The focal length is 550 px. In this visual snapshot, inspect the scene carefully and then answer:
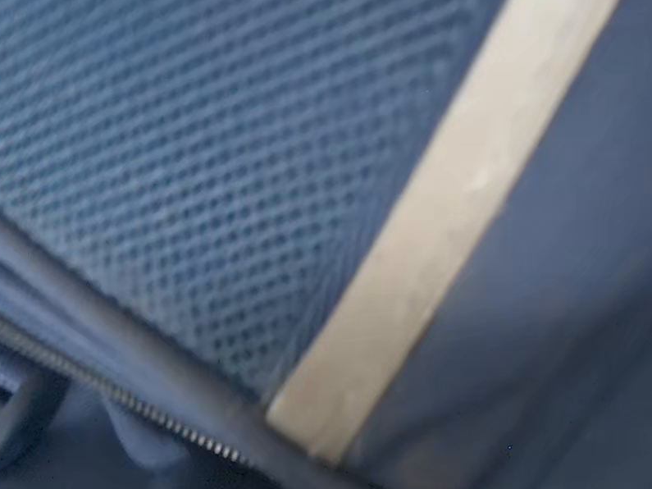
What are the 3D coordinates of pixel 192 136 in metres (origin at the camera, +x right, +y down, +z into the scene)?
(-0.016, -0.011, 0.065)

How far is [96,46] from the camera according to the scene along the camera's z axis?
6.9cm

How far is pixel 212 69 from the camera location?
0.211ft

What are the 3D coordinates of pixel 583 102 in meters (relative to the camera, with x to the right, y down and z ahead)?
(0.024, -0.012, 0.053)

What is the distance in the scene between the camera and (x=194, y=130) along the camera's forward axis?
0.213 feet

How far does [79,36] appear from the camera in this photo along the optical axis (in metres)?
0.070

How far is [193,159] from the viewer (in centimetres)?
6.5

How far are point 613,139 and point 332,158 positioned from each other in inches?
1.09

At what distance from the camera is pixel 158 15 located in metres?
0.066

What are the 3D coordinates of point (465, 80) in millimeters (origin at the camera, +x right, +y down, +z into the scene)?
(14, -15, 56)

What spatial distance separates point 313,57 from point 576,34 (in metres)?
0.026

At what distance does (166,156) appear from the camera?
0.066 metres

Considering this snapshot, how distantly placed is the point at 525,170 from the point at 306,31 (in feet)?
0.087

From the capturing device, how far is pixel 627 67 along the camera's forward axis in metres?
0.052

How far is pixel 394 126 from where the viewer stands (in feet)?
0.192
